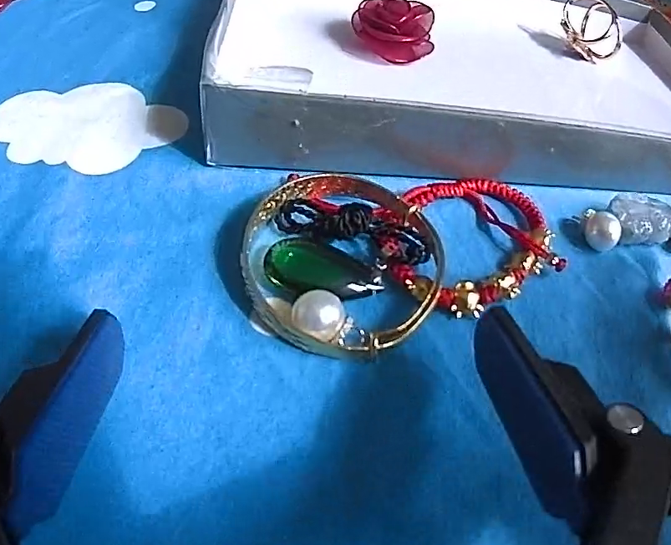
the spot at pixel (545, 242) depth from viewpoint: 17cm
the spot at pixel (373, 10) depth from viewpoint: 22cm
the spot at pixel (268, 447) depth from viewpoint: 12cm
